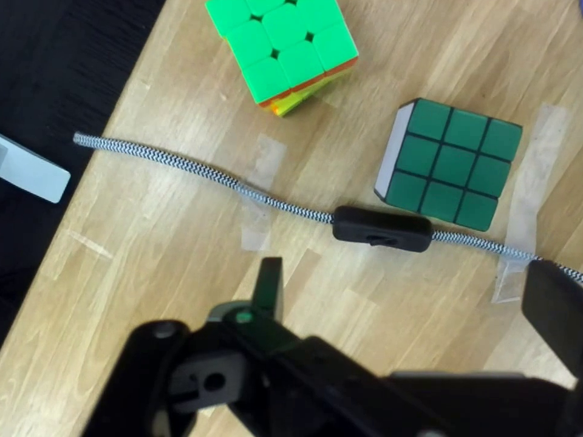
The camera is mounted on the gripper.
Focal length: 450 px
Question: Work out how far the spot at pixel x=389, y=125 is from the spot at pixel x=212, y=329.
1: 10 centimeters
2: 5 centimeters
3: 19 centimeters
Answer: 3: 19 centimeters

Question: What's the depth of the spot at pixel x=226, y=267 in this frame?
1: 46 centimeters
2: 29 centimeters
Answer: 2: 29 centimeters

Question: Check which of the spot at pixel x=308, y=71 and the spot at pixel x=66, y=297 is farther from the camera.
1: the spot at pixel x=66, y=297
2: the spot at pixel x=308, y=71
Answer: 1: the spot at pixel x=66, y=297

